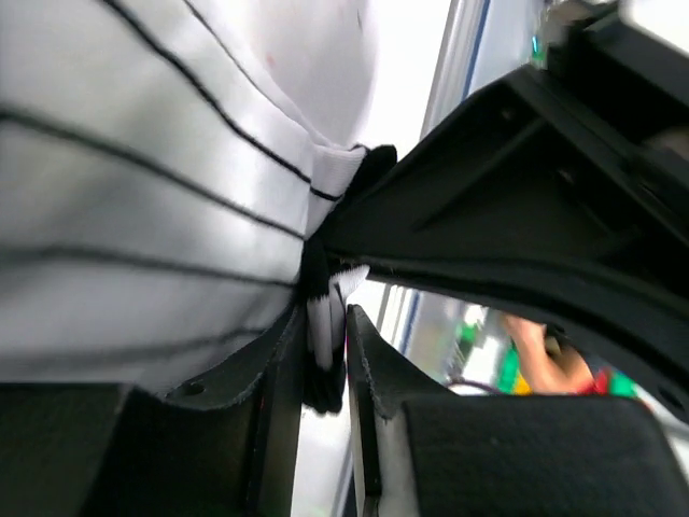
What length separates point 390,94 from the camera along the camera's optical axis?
196 millimetres

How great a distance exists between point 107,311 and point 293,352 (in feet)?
0.138

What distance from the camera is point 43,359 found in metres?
0.074

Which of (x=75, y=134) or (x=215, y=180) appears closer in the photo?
(x=75, y=134)

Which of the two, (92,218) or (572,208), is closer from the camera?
(92,218)

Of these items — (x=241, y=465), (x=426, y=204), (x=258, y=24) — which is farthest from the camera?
(x=426, y=204)

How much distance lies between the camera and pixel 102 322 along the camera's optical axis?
0.272 feet

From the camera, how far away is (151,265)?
3.50 inches

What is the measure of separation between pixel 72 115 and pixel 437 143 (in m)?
0.104

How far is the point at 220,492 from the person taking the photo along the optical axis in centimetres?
5.5

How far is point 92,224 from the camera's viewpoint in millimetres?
76

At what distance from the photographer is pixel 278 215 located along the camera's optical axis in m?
0.123

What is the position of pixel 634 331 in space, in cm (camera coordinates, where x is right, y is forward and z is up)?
(7.0, 10.0, -1.7)

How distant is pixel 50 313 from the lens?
0.240 feet

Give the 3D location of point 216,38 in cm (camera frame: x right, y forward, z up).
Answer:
(-2.8, 9.2, 4.9)

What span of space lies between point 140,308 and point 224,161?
3.8 centimetres

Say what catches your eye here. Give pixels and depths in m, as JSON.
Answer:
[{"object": "striped sock", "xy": [140, 162], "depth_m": 0.081}]

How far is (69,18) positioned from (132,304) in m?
0.052
